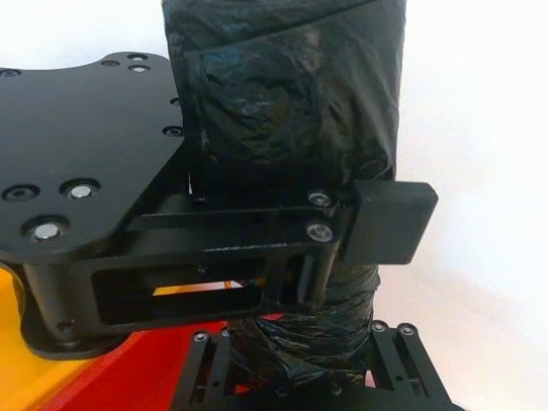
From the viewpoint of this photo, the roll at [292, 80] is 79 mm away.
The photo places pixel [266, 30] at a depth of 74 mm.
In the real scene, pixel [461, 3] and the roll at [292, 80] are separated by 126 mm, point to point.
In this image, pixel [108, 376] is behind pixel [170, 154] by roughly 162 mm.
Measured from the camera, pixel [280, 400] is 107 mm away.
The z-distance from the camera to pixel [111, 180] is 77 mm.
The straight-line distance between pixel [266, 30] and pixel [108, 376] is 246 mm.
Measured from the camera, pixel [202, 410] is 105 mm away.
